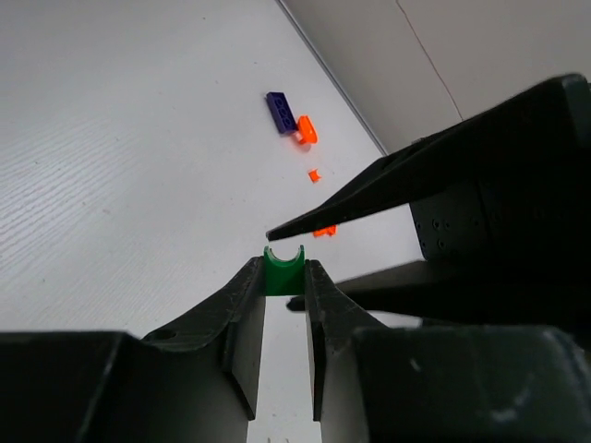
Nearer to camera: the small green lego @ (284, 269), or the dark blue lego @ (280, 112)?
Answer:
The small green lego
What's the z-distance of the surface at (497, 183) from the camera?
Answer:
13.4 centimeters
What's the range from the camera to the surface at (98, 282)?
Answer:
30.9 centimeters
Which lies at the greater depth: the surface at (14, 254) or the surface at (217, 54)?
Answer:
The surface at (217, 54)
